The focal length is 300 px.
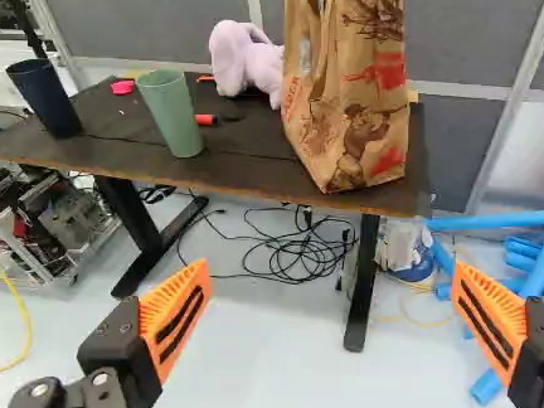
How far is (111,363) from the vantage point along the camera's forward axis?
12.4 centimetres

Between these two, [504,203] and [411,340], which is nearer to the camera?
[411,340]

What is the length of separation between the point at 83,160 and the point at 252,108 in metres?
0.42

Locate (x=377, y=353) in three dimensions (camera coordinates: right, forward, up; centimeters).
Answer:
(33.7, 91.4, -48.3)

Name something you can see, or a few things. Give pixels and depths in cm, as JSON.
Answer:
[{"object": "counter", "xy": [74, 155], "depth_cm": 78.5}]

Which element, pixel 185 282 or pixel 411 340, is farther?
pixel 411 340

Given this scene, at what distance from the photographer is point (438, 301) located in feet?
3.28

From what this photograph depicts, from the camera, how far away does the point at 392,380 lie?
844 millimetres

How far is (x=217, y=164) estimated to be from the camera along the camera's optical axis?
27.15 inches

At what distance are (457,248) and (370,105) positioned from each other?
1.02 metres

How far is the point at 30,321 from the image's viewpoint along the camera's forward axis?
48.67 inches

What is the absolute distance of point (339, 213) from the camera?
140.5cm

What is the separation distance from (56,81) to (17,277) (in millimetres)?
876

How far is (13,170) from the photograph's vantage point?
3.838 feet

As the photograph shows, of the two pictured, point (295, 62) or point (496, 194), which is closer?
point (295, 62)

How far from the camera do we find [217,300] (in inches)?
46.50

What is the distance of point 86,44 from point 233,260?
1.00 metres

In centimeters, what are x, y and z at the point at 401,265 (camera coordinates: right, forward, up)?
(48.0, 105.0, -22.9)
